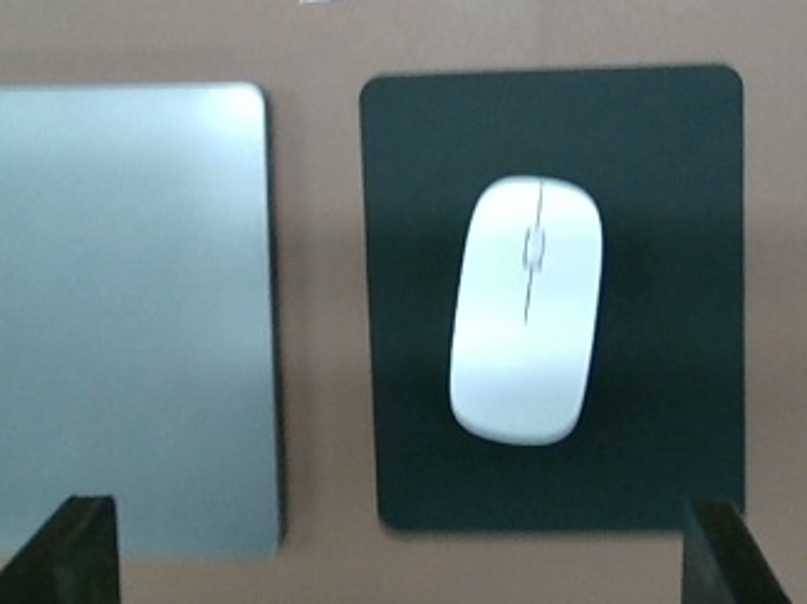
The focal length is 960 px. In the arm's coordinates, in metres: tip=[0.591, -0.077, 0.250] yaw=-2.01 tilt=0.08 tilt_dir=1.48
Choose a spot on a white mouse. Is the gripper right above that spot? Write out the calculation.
White mouse: at (535, 233)
Where the gripper would land: (482, 241)
Offset right in the picture ≈ 0.022 m
Offset up in the picture ≈ 0.004 m
Picture right, in the arm's axes = (cos(yaw), sin(yaw)) = (cos(-2.01), sin(-2.01)) = (-0.425, -0.905)
Picture up, in the arm's axes = (-sin(yaw), cos(yaw)) = (0.905, -0.425)
Move = offset right × picture right + offset up × picture up = 0.022 × (-0.425, -0.905) + 0.004 × (0.905, -0.425) = (-0.006, -0.022) m
Goal = tip + move = (0.591, -0.077) + (-0.006, -0.022) = (0.585, -0.099) m
Length of the move = √((-0.006)² + (-0.022)²) = 0.023 m
Lined up (within 0.02 m)? 0.023 ≥ 0.02, so no
